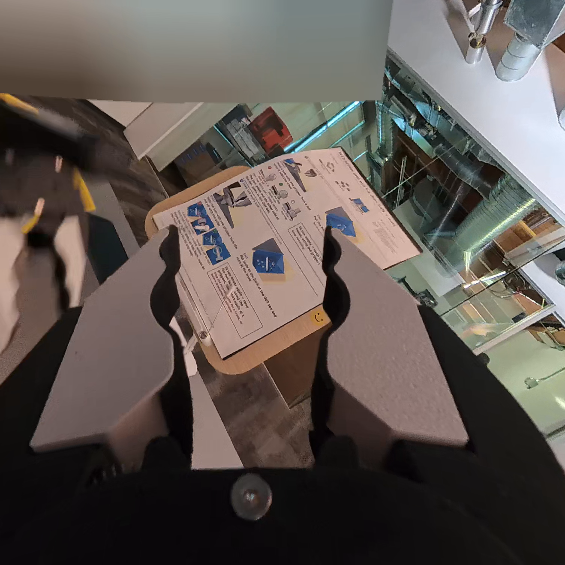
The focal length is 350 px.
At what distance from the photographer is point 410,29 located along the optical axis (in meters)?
2.802

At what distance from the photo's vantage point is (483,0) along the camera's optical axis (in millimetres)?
2152

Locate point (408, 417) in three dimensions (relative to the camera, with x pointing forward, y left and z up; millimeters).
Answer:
(68, -23, -24)

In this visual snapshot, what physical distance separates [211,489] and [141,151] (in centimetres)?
381.3

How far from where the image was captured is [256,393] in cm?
259.5

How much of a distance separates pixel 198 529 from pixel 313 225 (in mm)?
580

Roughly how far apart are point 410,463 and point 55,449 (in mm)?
61

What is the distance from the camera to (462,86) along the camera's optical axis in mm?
2663

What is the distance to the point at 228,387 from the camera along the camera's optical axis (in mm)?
2289

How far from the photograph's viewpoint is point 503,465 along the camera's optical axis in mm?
63

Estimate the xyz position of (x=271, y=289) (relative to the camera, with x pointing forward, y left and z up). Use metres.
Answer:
(0.572, 0.024, -0.008)

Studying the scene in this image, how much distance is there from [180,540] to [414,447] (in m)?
0.040

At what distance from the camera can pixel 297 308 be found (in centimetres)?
56.4

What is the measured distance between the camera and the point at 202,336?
538 millimetres

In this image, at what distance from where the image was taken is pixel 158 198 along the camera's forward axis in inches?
126.09

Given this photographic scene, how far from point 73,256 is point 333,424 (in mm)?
303

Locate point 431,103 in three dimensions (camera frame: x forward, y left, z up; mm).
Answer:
(3488, -1478, 1822)

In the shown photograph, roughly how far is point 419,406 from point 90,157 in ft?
0.762
